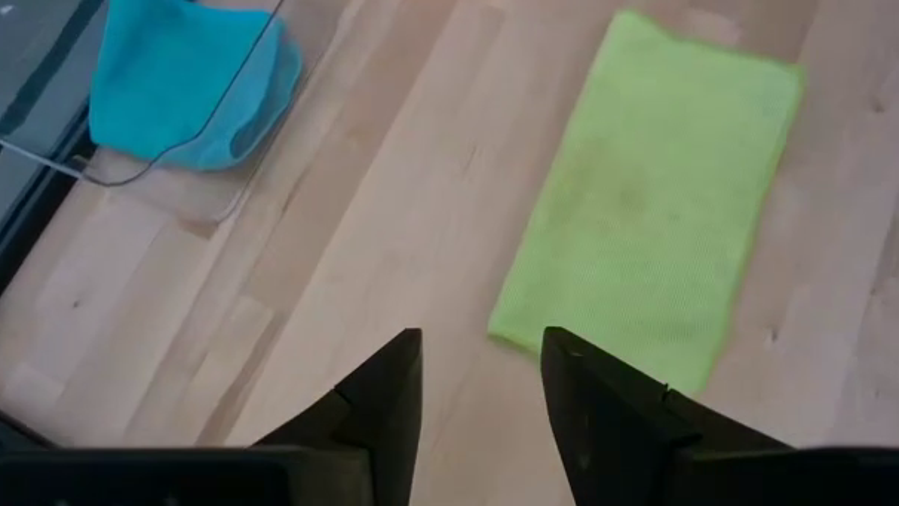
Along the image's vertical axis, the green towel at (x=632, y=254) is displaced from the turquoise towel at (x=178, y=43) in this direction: down.
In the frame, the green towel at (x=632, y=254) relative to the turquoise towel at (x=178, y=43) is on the right.
